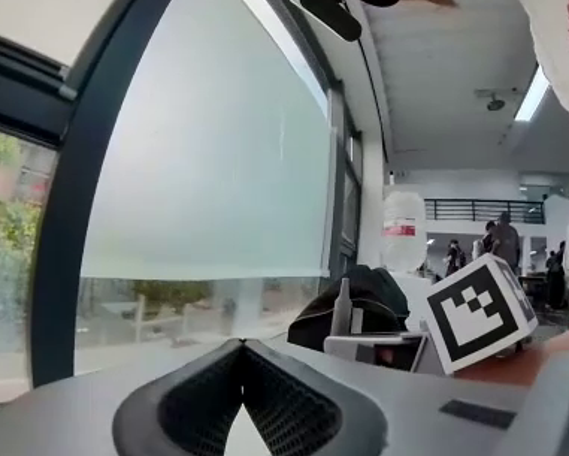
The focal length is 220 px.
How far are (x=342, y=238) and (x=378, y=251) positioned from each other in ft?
2.544

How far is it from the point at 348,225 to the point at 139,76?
7.119 feet

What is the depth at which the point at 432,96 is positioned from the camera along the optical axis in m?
2.401

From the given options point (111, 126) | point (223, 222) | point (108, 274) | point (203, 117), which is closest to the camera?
point (111, 126)

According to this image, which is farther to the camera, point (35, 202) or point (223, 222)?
point (223, 222)

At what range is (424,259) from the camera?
1305 millimetres

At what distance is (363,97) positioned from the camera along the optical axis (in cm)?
227.7

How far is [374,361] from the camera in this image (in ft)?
0.613

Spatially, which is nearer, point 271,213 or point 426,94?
point 271,213

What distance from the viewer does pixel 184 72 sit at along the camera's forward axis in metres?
0.576

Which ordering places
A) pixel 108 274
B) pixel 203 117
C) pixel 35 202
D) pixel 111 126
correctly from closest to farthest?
pixel 35 202, pixel 111 126, pixel 108 274, pixel 203 117

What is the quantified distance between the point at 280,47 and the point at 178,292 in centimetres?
137.2

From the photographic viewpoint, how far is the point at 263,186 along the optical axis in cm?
101.2

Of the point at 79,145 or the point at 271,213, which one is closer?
the point at 79,145

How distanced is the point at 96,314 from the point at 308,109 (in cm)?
159.1

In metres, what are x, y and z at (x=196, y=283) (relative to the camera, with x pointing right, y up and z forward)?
(-0.297, -0.192, 0.721)

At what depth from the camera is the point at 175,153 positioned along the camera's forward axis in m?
0.584

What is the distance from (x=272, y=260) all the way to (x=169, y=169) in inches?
27.68

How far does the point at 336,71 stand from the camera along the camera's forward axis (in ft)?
6.372

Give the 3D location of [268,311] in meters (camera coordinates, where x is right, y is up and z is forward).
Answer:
(-0.081, -0.458, 1.194)

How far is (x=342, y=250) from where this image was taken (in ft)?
7.028

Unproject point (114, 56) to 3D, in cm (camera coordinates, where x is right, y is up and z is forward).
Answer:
(-32.0, 34.7, 30.2)

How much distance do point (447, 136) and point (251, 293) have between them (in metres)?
3.804
